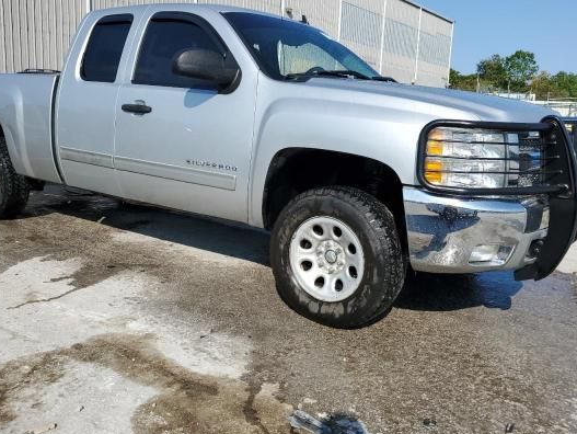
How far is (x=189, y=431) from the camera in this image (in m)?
2.36

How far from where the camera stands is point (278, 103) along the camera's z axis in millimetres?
3531

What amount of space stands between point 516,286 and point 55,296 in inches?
134

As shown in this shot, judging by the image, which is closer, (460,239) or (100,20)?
(460,239)

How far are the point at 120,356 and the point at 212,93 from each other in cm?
178

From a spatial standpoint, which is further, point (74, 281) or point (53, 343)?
point (74, 281)

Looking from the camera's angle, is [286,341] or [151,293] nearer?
[286,341]

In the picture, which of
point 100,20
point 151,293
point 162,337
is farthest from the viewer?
point 100,20

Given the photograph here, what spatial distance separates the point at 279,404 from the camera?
2601mm

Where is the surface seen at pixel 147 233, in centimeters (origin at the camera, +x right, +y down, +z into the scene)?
(-133, 16, 544)

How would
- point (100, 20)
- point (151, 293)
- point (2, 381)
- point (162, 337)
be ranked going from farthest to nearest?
1. point (100, 20)
2. point (151, 293)
3. point (162, 337)
4. point (2, 381)

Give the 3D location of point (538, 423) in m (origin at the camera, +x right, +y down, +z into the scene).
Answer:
(1.10, 0.91, 2.61)

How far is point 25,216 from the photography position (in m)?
5.83

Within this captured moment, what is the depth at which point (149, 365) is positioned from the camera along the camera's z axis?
2895 mm

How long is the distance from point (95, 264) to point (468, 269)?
2.76 m

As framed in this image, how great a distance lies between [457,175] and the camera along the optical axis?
9.99 ft

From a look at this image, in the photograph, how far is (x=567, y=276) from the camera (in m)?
4.97

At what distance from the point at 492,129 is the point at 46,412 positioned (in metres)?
2.52

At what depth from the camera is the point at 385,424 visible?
2513 millimetres

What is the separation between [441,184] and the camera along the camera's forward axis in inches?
120

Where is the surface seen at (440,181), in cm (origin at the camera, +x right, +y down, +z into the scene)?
(79, -18, 304)

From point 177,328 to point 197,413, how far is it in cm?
94

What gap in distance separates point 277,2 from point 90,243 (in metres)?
22.6
